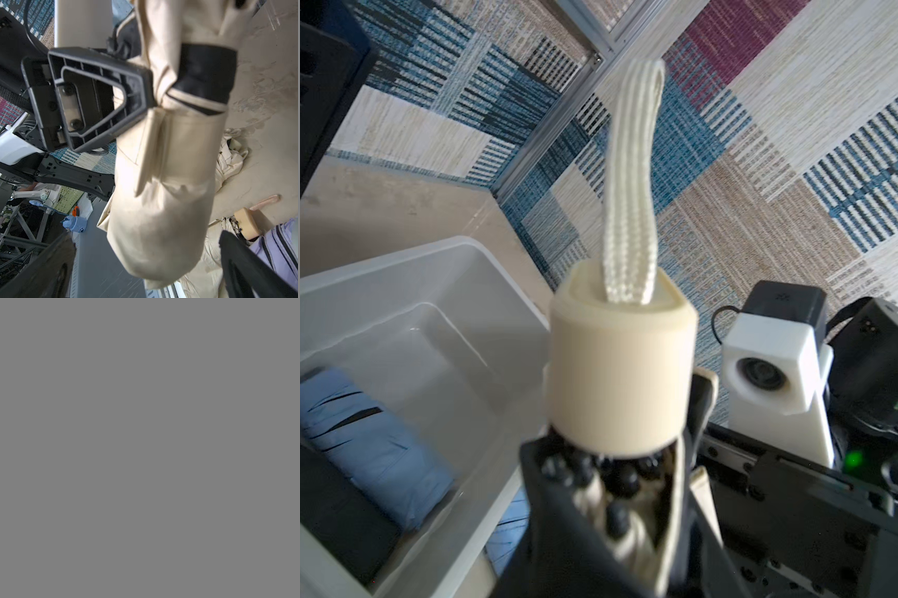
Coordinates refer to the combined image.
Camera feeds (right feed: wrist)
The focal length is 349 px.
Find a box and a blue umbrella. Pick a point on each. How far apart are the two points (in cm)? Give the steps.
Box: pixel (354, 303), depth ≈ 31.9 cm
Blue umbrella: pixel (365, 438), depth ≈ 31.3 cm
Difference in the image plane ≈ 11.5 cm
Depth difference = 31.9 - 31.3 = 0.6 cm
Distance = √(difference in the image plane² + depth difference²) = √(11.5² + 0.6²) = 11.5 cm
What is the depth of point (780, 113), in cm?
58.1
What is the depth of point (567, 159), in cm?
77.1
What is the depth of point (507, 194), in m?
0.832
